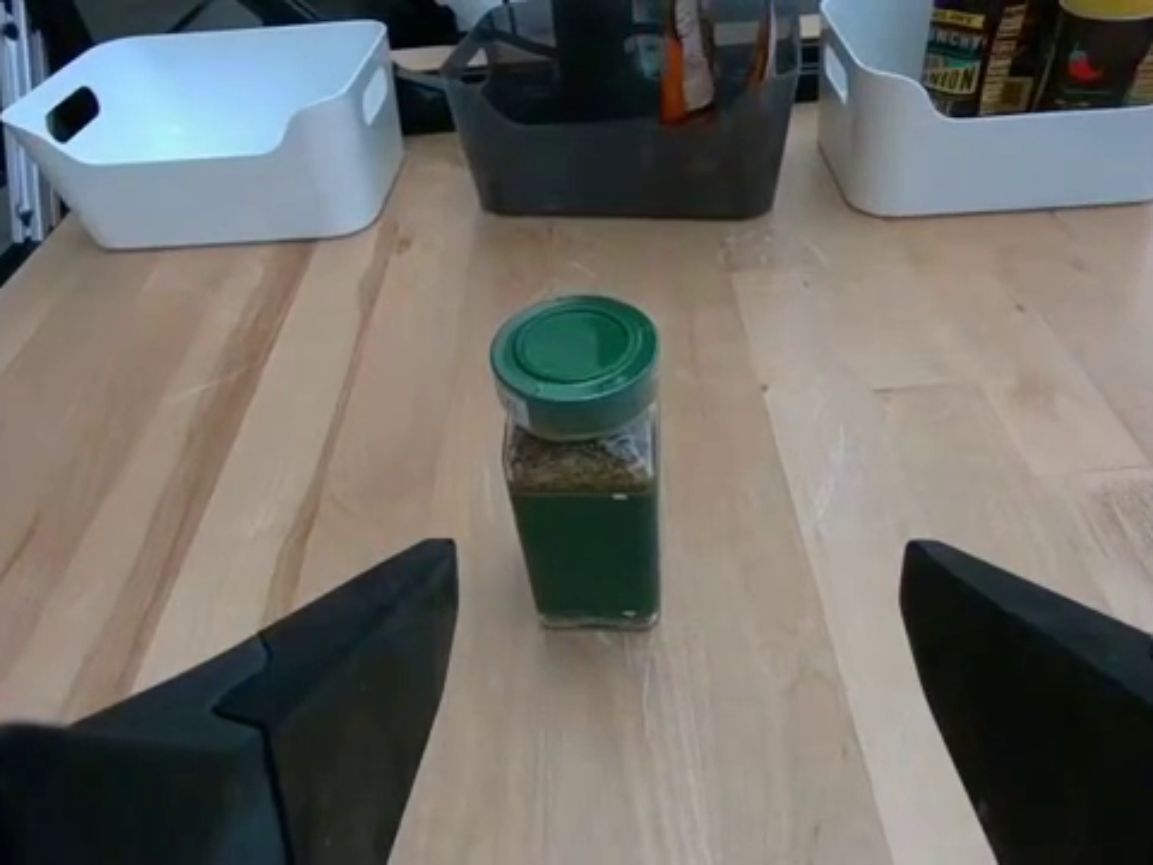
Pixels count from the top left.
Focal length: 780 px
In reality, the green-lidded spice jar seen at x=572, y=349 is 42 millimeters wide.
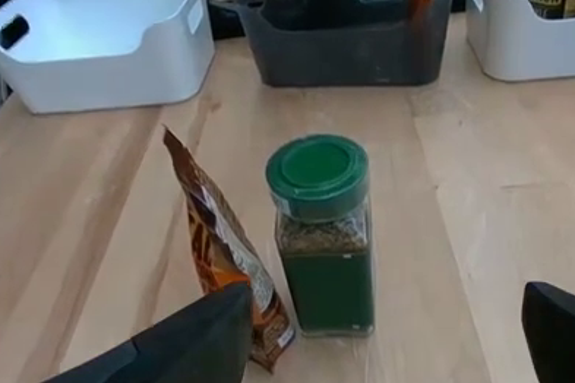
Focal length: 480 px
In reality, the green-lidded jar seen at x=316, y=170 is 43 millimeters wide.
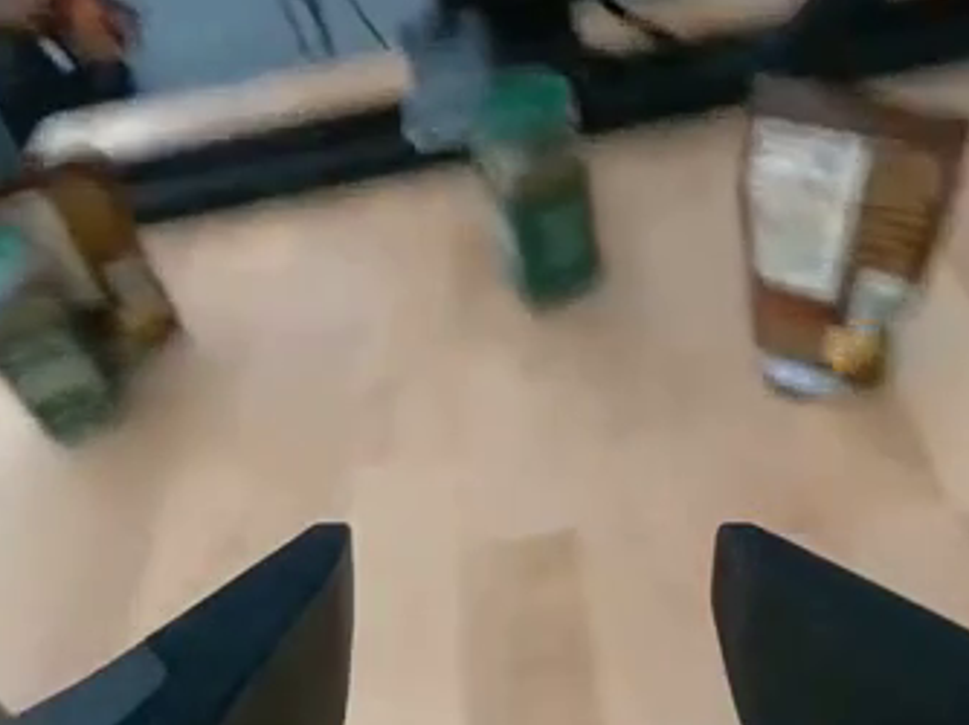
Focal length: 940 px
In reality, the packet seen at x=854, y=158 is 69 millimeters wide.
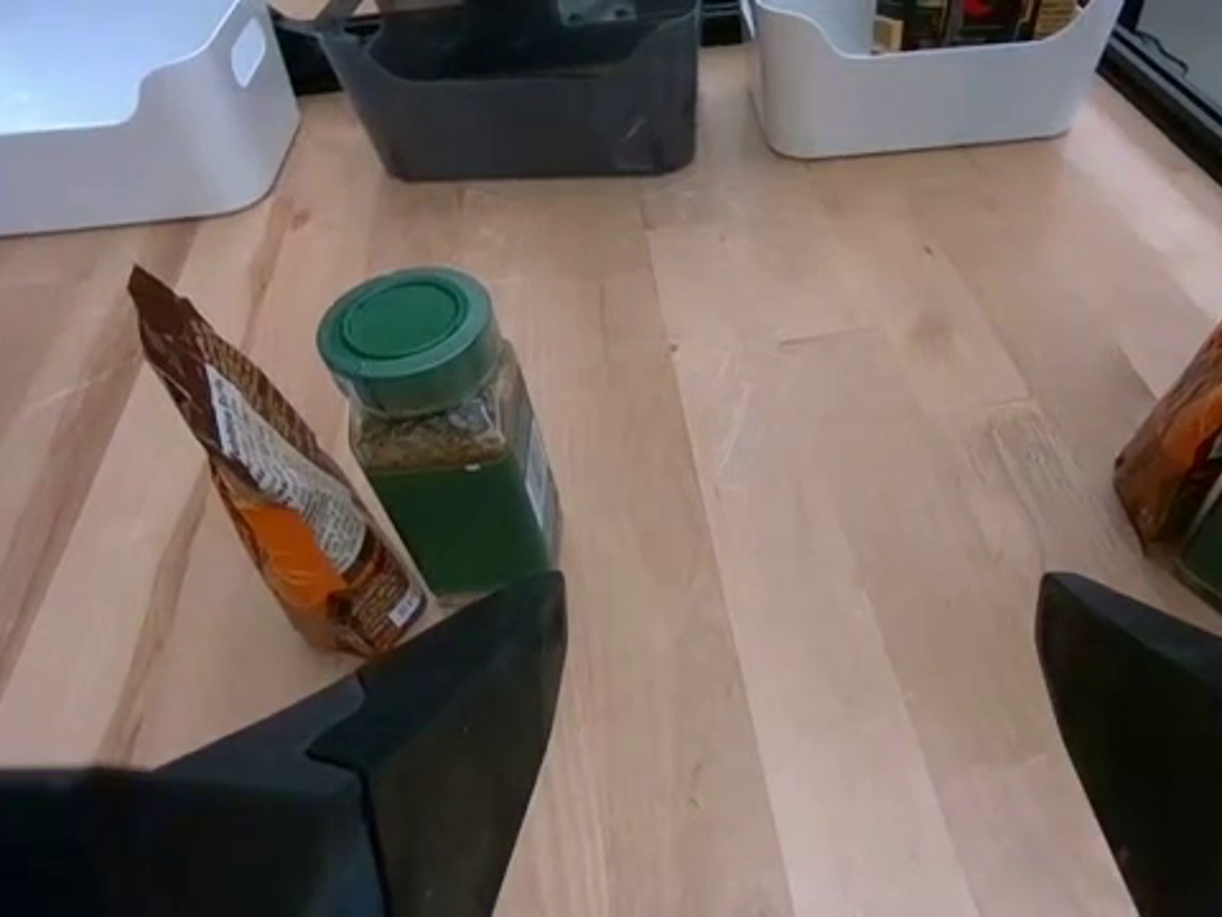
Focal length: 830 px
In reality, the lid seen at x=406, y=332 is 41 millimeters wide.
